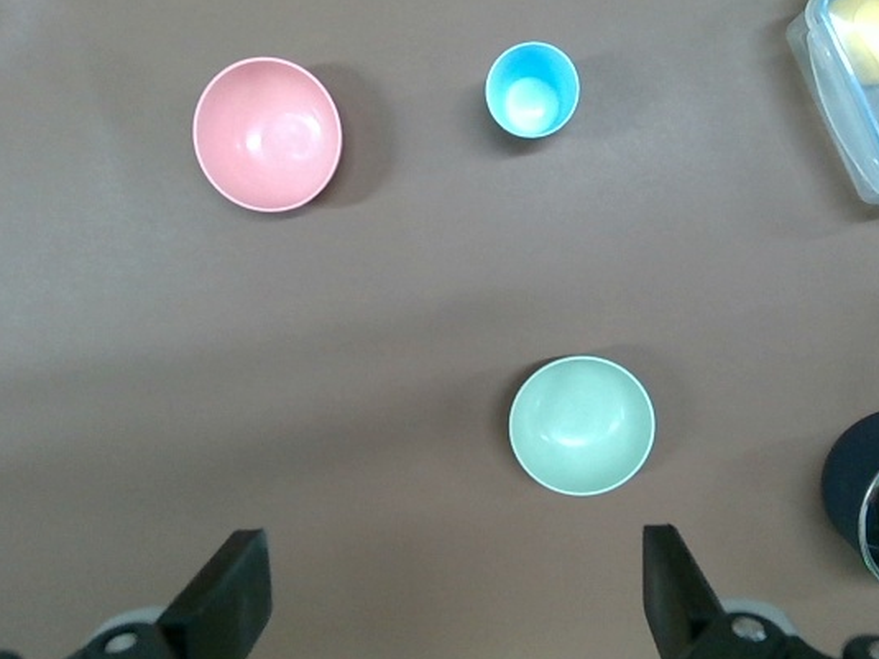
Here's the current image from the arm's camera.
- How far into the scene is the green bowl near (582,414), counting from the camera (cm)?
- The green bowl near (582,414) sits about 64.0 cm away.
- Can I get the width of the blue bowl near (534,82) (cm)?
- Looks like 8.2 cm.
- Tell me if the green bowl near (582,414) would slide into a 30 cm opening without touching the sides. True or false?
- True.
